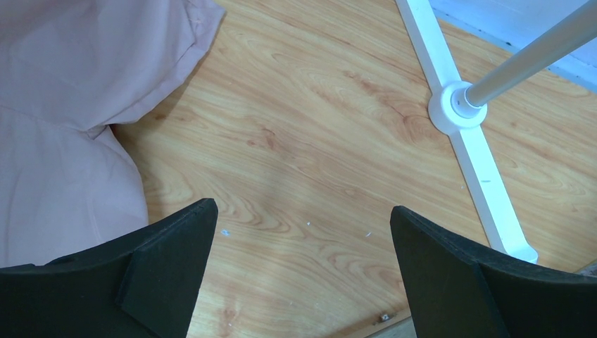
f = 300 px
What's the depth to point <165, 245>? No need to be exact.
10 cm from the camera.
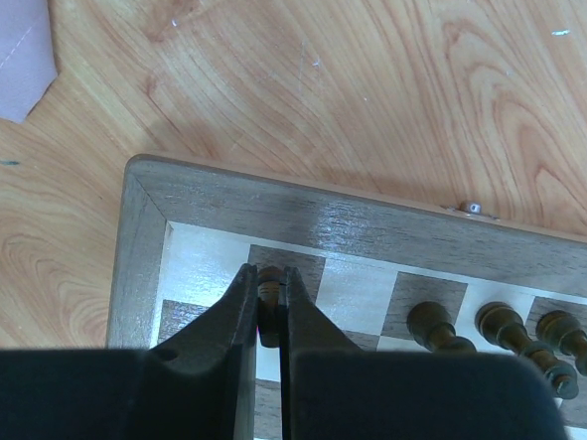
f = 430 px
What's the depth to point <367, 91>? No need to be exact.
18 cm from the camera.
